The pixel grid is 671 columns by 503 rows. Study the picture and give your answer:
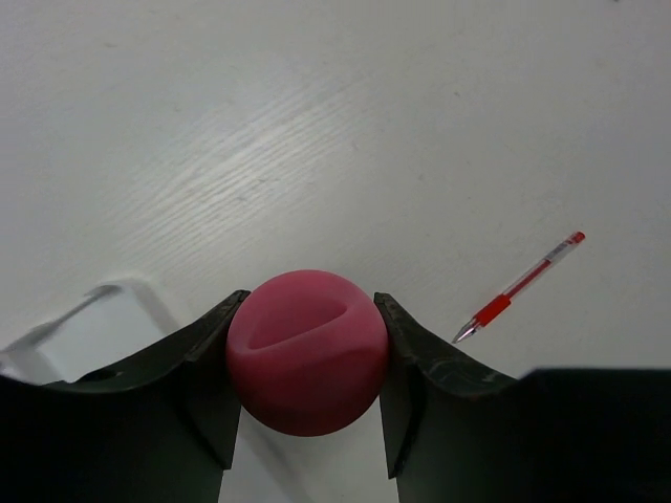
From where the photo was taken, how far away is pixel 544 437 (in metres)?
0.038

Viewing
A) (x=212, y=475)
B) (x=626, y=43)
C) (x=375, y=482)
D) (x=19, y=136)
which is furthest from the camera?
(x=626, y=43)

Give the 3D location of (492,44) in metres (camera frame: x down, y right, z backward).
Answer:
(-0.164, 0.128, -0.318)

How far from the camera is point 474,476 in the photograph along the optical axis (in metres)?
0.055

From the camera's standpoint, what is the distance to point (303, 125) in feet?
0.966

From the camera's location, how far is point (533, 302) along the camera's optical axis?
12.95 inches

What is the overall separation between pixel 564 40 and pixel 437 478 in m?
0.376

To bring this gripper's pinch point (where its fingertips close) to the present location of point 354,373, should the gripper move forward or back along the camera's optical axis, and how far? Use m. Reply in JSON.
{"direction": "back", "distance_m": 0.046}

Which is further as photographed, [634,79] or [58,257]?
[634,79]

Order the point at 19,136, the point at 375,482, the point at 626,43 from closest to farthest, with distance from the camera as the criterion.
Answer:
1. the point at 19,136
2. the point at 375,482
3. the point at 626,43

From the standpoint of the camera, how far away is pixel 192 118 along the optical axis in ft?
0.923

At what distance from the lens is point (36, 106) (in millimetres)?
265

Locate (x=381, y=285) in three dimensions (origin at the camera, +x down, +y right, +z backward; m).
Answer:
(0.022, 0.040, -0.307)

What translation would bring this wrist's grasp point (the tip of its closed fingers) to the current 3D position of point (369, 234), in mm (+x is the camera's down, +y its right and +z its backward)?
(-33, 36, -156)

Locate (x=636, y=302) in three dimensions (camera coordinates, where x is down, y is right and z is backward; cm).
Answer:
(4.0, 26.3, -34.6)

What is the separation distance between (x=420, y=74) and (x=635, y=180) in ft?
0.675

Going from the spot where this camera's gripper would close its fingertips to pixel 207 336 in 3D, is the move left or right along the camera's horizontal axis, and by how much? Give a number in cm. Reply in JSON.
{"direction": "left", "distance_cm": 2.4}

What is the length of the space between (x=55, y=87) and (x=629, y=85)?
43.7 centimetres

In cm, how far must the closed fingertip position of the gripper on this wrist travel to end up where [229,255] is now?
15.4

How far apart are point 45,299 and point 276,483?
20.4 cm

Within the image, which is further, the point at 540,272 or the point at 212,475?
the point at 540,272

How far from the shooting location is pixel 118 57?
0.893ft

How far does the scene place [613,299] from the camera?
13.45 inches

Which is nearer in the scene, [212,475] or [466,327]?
[212,475]

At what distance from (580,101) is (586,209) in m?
0.088

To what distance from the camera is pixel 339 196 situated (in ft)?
0.986

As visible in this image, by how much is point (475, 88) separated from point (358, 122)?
98 mm
